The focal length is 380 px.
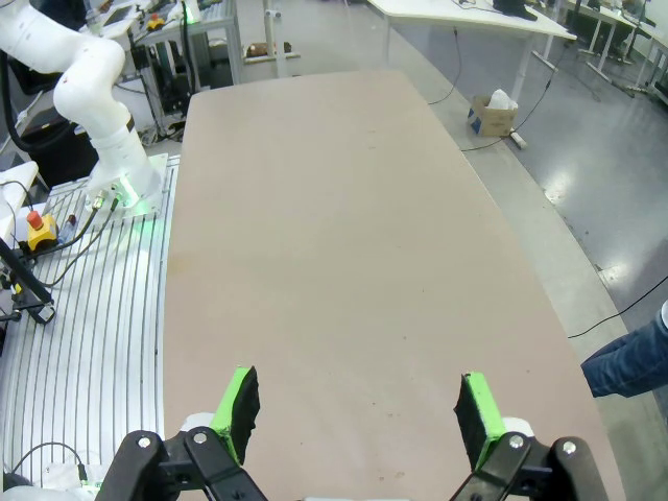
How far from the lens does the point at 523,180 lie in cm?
206.7

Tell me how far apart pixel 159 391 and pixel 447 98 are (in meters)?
2.775

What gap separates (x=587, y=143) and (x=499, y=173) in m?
1.090

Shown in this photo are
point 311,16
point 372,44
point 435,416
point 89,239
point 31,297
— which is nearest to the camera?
point 435,416

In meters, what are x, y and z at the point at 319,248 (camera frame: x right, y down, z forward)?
(-0.024, -0.023, 0.603)

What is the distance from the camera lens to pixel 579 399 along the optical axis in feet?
1.438

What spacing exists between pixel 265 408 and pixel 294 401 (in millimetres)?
39

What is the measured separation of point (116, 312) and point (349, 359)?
515 millimetres

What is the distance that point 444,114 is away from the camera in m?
2.451

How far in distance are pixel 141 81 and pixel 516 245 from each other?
7.949 ft

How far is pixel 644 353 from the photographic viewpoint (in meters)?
0.738

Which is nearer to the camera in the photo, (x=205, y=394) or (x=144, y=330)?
(x=205, y=394)

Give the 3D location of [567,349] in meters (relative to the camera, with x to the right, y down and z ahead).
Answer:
(0.356, 0.132, 0.487)

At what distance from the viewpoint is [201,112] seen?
2.843 feet

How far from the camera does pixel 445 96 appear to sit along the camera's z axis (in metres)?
2.621

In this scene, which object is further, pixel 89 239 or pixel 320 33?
pixel 320 33

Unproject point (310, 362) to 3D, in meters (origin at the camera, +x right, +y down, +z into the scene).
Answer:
(-0.033, 0.134, 0.490)

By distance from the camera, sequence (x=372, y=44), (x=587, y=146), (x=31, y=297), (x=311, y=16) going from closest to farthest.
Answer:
(x=31, y=297) → (x=587, y=146) → (x=372, y=44) → (x=311, y=16)

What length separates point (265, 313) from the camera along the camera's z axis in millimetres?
535

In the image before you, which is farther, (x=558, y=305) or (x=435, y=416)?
(x=558, y=305)

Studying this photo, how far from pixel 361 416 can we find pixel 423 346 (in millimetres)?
132

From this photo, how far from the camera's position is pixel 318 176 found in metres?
0.708

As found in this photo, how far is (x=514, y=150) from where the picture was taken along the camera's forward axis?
88.31 inches
